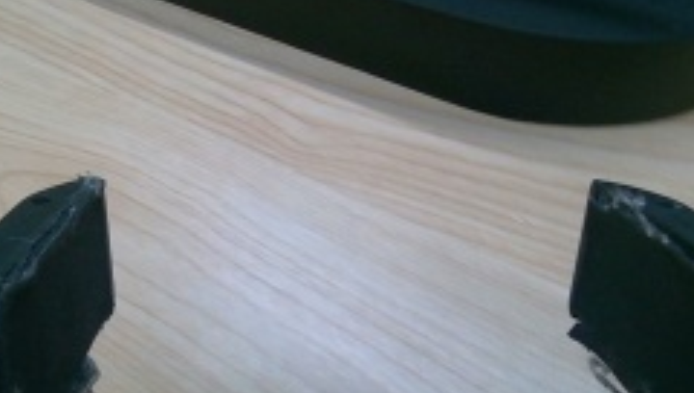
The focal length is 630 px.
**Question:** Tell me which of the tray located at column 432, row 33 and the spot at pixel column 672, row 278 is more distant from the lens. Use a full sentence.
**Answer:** Comparing the tray located at column 432, row 33 with the spot at pixel column 672, row 278, the object at greater depth is the tray located at column 432, row 33.

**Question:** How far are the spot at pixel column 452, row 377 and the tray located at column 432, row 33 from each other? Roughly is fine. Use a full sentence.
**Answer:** Measured in 3D, the distance from the spot at pixel column 452, row 377 to the tray located at column 432, row 33 is 0.10 m.

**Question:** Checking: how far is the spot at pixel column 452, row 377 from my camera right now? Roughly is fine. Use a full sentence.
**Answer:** From where the picture was taken, the spot at pixel column 452, row 377 is about 0.14 m away.

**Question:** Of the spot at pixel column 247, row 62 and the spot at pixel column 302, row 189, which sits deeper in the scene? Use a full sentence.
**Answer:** When the spot at pixel column 247, row 62 and the spot at pixel column 302, row 189 are compared by camera distance, the farther is the spot at pixel column 247, row 62.

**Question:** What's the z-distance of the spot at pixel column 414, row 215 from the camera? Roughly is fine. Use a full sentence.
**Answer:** Judging by eye, the spot at pixel column 414, row 215 is 0.16 m from the camera.

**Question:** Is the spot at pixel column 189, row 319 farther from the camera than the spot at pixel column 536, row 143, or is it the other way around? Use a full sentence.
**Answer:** Seen from the camera, of the spot at pixel column 189, row 319 and the spot at pixel column 536, row 143 the further one is the spot at pixel column 536, row 143.

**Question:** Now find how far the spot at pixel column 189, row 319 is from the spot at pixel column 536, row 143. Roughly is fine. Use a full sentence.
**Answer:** The spot at pixel column 536, row 143 and the spot at pixel column 189, row 319 are 0.11 m apart.

